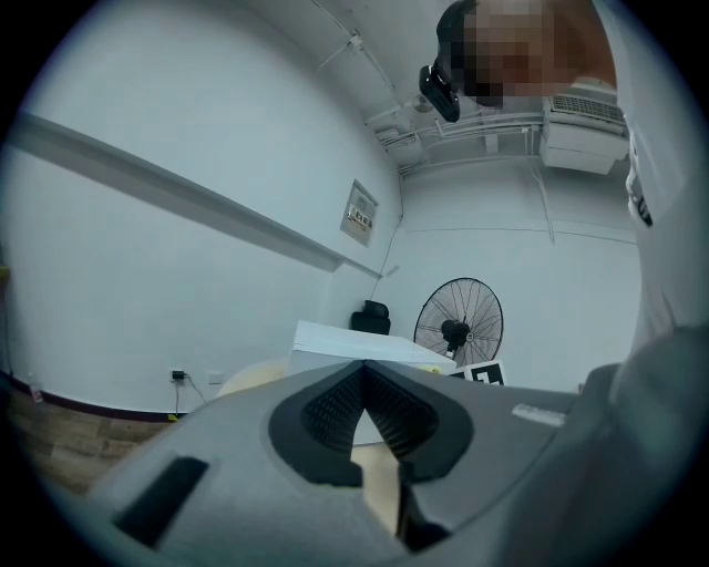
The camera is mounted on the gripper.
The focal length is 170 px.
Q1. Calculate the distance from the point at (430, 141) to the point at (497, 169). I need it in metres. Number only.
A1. 0.88

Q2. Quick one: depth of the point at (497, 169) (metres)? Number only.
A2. 1.41

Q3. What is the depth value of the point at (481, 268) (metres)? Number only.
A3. 1.43

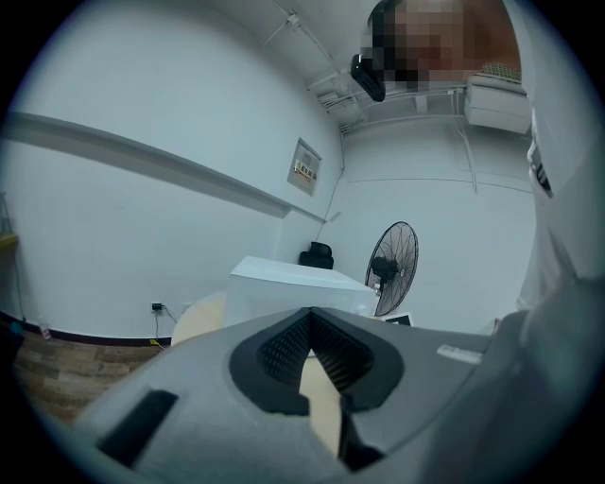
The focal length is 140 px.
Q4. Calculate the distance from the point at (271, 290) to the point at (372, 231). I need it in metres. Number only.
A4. 1.60

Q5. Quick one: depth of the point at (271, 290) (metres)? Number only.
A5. 0.34

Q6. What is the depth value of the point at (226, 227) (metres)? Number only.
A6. 1.12

